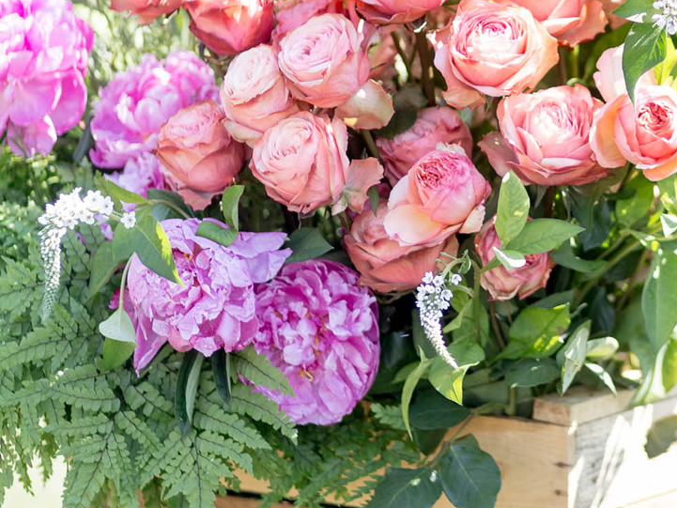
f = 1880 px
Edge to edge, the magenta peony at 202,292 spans 114 millimeters.
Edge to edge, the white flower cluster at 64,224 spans 36 millimeters.
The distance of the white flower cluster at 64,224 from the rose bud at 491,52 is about 291 millimeters.
